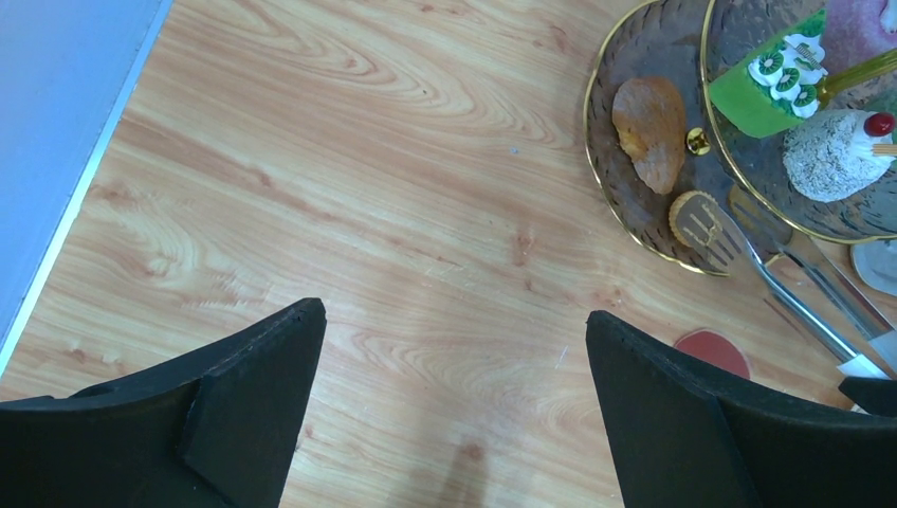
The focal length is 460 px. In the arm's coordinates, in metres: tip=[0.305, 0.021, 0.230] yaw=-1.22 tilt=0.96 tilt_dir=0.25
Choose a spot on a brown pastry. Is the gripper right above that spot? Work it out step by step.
Brown pastry: at (648, 106)
Where the gripper would land: (419, 303)
Gap right in the image ≈ 0.182 m
Gap up in the image ≈ 0.163 m
Image right, in the arm's axes = (cos(yaw), sin(yaw)) = (cos(-1.22), sin(-1.22)) = (0.344, -0.939)
Image up, in the arm's axes = (-sin(yaw), cos(yaw)) = (0.939, 0.344)
Move = gap right × image right + gap up × image up = 0.182 × (0.344, -0.939) + 0.163 × (0.939, 0.344) = (0.216, -0.115) m
Goal = tip + move = (0.305, 0.021) + (0.216, -0.115) = (0.521, -0.094) m
Length of the move = √(0.216² + (-0.115)²) = 0.245 m
Lined up (within 0.02 m)? 0.245 ≥ 0.02, so no
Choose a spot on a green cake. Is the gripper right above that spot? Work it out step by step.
Green cake: at (764, 97)
Where the gripper would land: (419, 303)
Gap right in the image ≈ 0.182 m
Gap up in the image ≈ 0.120 m
Image right, in the arm's axes = (cos(yaw), sin(yaw)) = (cos(-1.22), sin(-1.22)) = (0.344, -0.939)
Image up, in the arm's axes = (-sin(yaw), cos(yaw)) = (0.939, 0.344)
Move = gap right × image right + gap up × image up = 0.182 × (0.344, -0.939) + 0.120 × (0.939, 0.344) = (0.175, -0.130) m
Goal = tip + move = (0.305, 0.021) + (0.175, -0.130) = (0.480, -0.109) m
Length of the move = √(0.175² + (-0.130)²) = 0.218 m
Lined up (within 0.02 m)? 0.218 ≥ 0.02, so no
